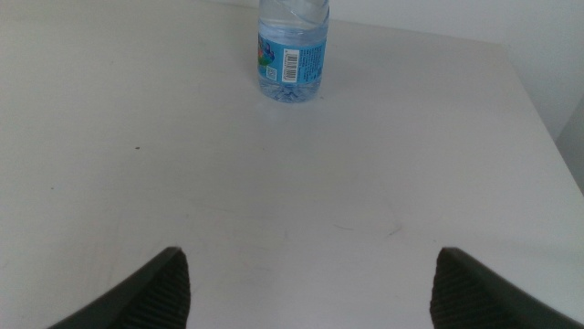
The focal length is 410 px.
Query: How far ahead along the tool axis is the blue label from the TCP?
Result: 11.0 inches more.
Query: Ignoring left-right and up-down, how far ahead of the fingers along the gripper's axis is the bottle?
Result: I'd say 11.0 inches.
Query: how far left or right do the fingers have to go to be in line with the bottle
Result: Best guess: 0.3 inches to the left.
Query: Give me the side offset to the blue label, measured from the fingertips.
Result: About 0.4 inches to the left.
